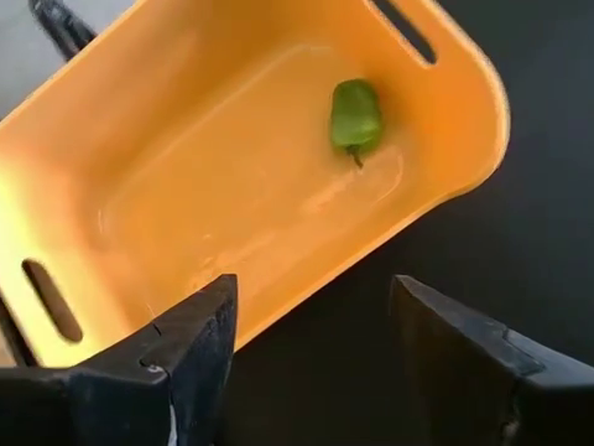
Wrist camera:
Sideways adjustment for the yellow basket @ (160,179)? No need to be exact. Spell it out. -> left by eighty-one millimetres
